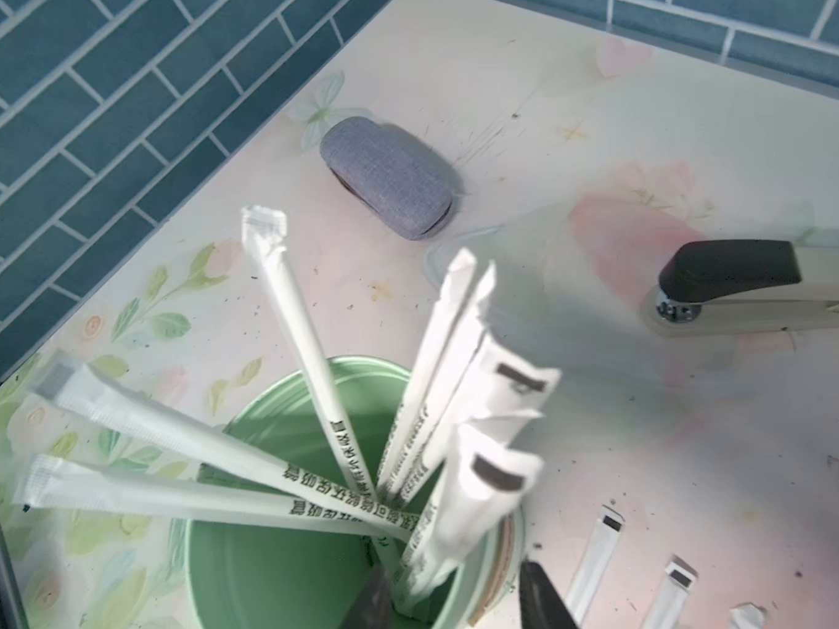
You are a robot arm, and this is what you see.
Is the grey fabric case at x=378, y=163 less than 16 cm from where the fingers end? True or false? false
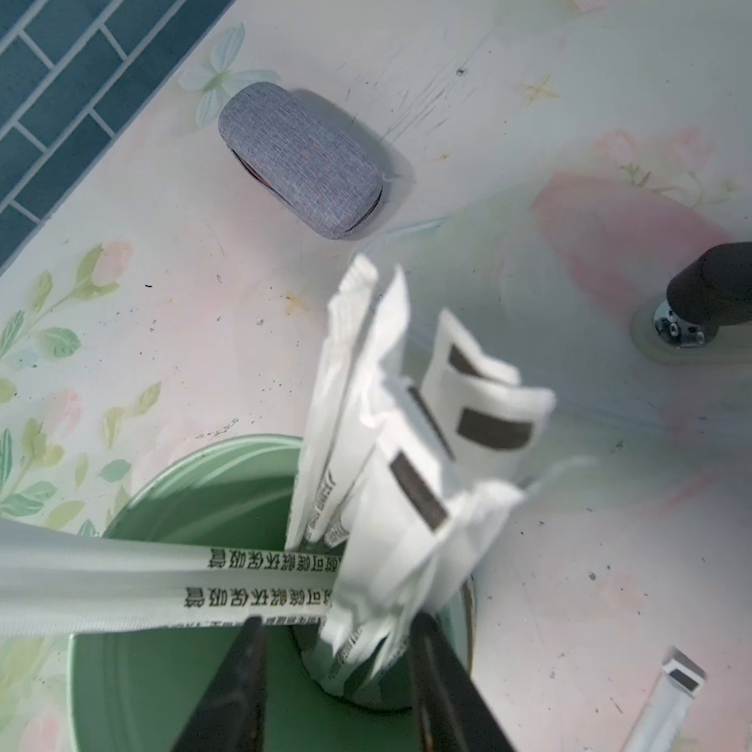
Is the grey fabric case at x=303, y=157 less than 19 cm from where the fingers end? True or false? false
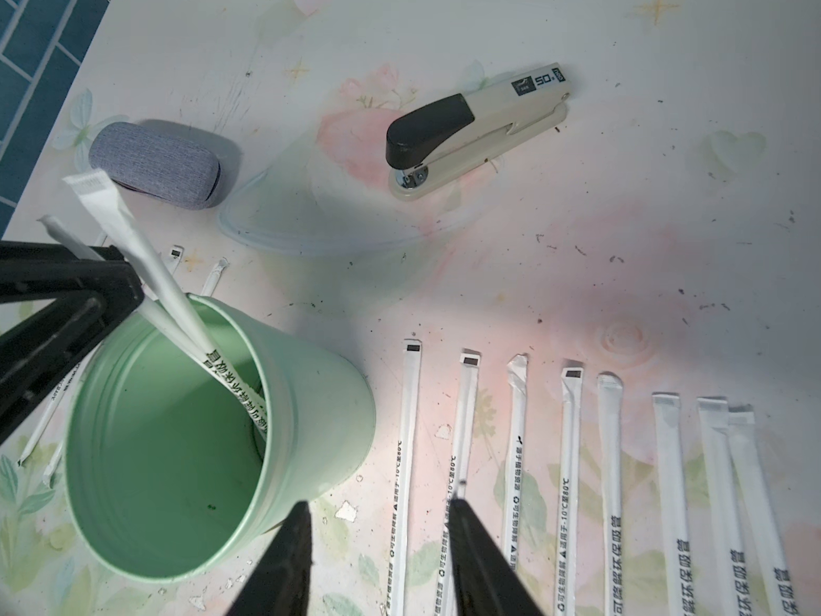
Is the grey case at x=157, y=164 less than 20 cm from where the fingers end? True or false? false
